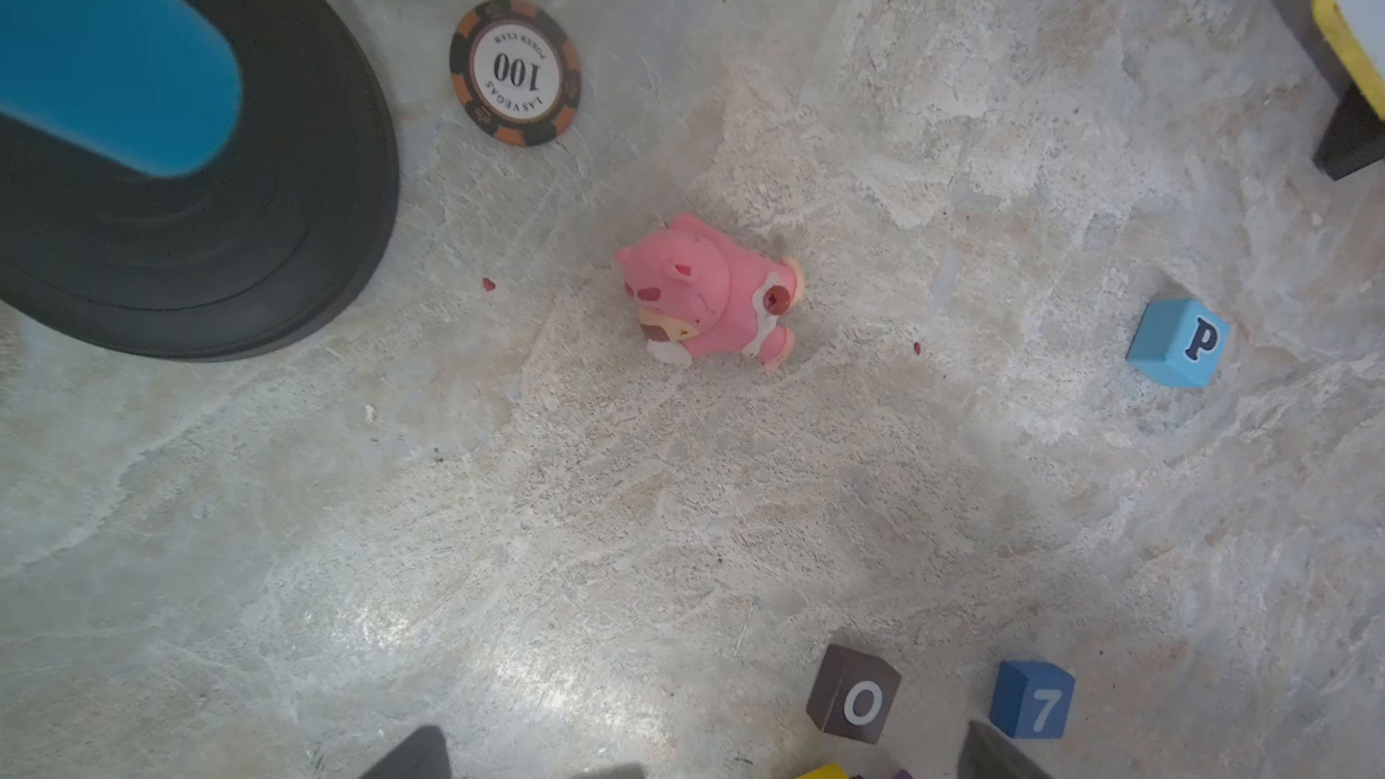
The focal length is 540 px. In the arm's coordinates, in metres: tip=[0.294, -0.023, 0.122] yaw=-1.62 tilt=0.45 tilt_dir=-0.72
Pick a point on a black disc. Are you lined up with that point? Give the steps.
Black disc: at (210, 246)
Going straight down, the gripper lands at: (624, 547)
Gap right in the image ≈ -0.110 m
Gap up in the image ≈ 0.093 m
Image right, in the arm's axes = (cos(yaw), sin(yaw)) = (cos(-1.62), sin(-1.62)) = (-0.049, -0.999)
Image up, in the arm's axes = (-sin(yaw), cos(yaw)) = (0.999, -0.049)
Move = gap right × image right + gap up × image up = -0.110 × (-0.049, -0.999) + 0.093 × (0.999, -0.049) = (0.098, 0.105) m
New position = tip + move = (0.294, -0.023) + (0.098, 0.105) = (0.392, 0.082) m
Distance to move = √(0.098² + 0.105²) = 0.144 m
Lined up (within 0.02 m)? 0.144 ≥ 0.02, so no
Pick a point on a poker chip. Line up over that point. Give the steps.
Poker chip: at (513, 73)
Going straight down, the gripper lands at: (624, 547)
Gap right in the image ≈ -0.031 m
Gap up in the image ≈ 0.148 m
Image right, in the arm's axes = (cos(yaw), sin(yaw)) = (cos(-1.62), sin(-1.62)) = (-0.049, -0.999)
Image up, in the arm's axes = (-sin(yaw), cos(yaw)) = (0.999, -0.049)
Move = gap right × image right + gap up × image up = -0.031 × (-0.049, -0.999) + 0.148 × (0.999, -0.049) = (0.149, 0.024) m
New position = tip + move = (0.294, -0.023) + (0.149, 0.024) = (0.443, 0.001) m
Distance to move = √(0.149² + 0.024²) = 0.151 m
Lined up before moving (within 0.02 m)? 0.151 ≥ 0.02, so no
